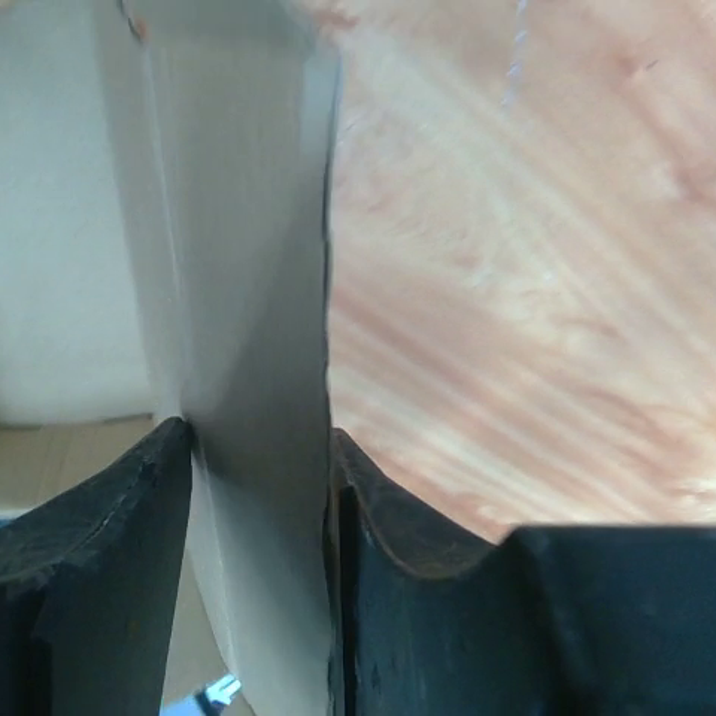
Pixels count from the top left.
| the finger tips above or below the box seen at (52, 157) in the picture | below |
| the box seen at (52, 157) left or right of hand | left |
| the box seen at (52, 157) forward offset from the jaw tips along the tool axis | 12.7 cm |
